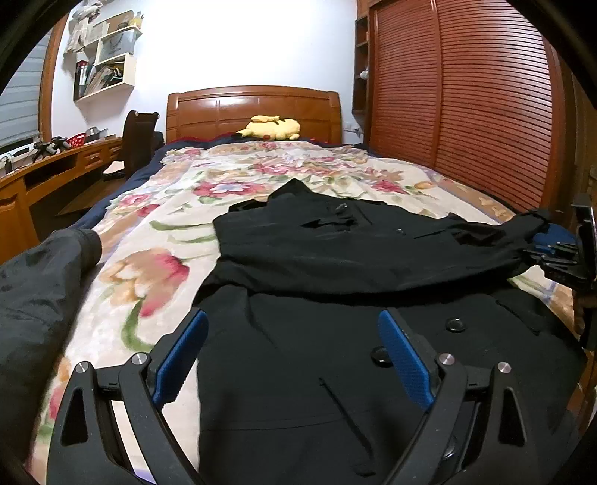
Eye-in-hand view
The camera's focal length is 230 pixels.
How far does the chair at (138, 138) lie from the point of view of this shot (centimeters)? 91.7cm from the camera.
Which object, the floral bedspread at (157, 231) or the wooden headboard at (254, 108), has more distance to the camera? Looks like the wooden headboard.
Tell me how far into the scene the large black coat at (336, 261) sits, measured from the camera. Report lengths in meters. Estimated at 0.268m.
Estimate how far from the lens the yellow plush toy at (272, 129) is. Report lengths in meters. I'd say 1.417m.
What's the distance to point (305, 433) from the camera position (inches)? Depth: 4.8in.
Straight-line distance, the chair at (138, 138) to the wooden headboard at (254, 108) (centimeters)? The distance is about 91.5cm.
